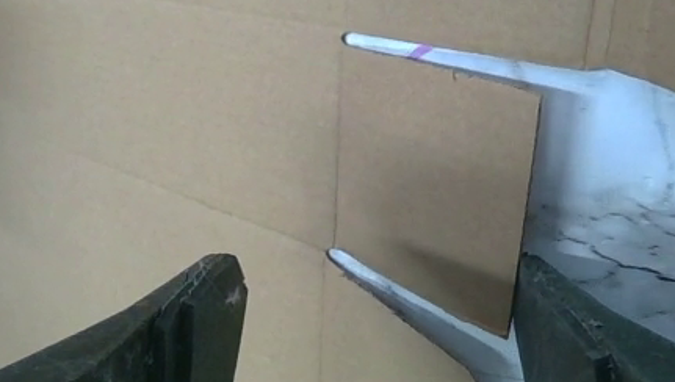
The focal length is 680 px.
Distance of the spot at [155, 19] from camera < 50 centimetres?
Yes.
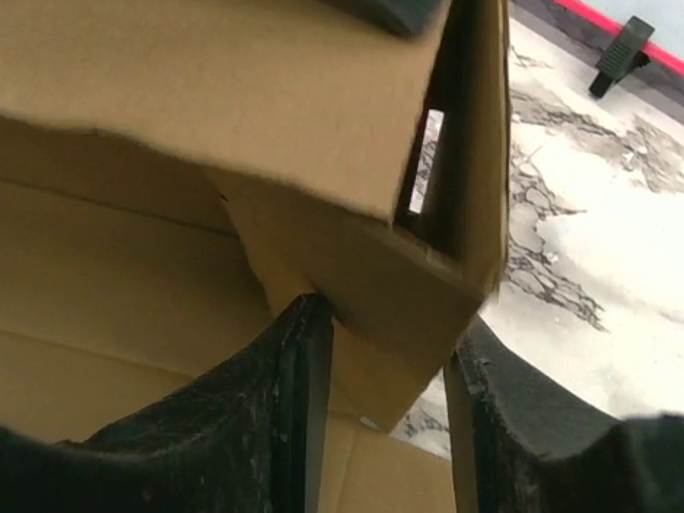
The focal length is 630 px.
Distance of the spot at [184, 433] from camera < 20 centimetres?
Yes.
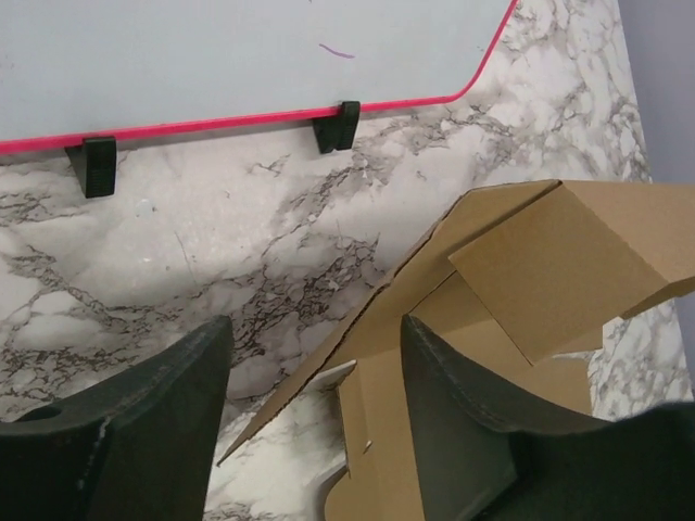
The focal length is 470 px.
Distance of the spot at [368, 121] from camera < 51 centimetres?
Yes.
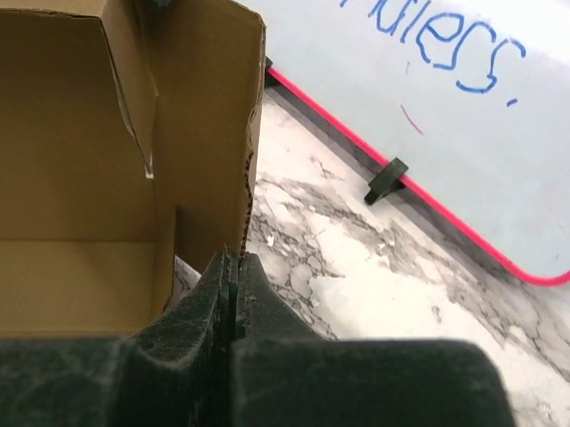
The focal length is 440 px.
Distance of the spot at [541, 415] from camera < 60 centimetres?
Yes.
